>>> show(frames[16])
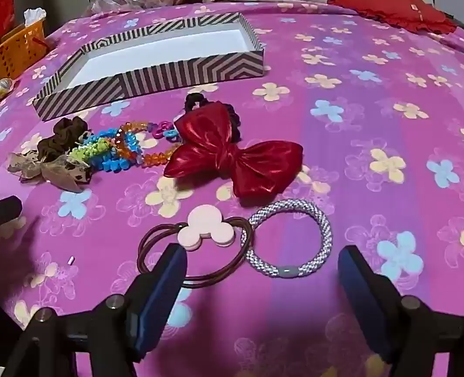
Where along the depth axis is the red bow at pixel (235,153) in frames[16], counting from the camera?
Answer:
19.8 cm.
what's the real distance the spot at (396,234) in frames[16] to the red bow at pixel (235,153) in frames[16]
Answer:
13.3 cm.
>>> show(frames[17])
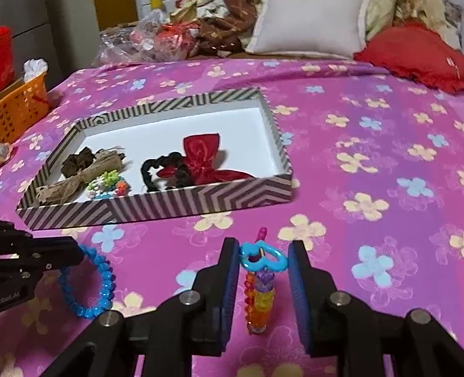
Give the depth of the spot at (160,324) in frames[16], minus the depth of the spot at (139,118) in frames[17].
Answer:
-33.8 cm.
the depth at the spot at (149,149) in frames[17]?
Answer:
36.5 cm.
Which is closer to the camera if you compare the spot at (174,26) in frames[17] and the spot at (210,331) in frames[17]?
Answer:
The spot at (210,331) in frames[17].
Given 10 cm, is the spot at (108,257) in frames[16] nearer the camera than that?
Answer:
No.
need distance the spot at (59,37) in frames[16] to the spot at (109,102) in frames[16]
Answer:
67.8 cm.
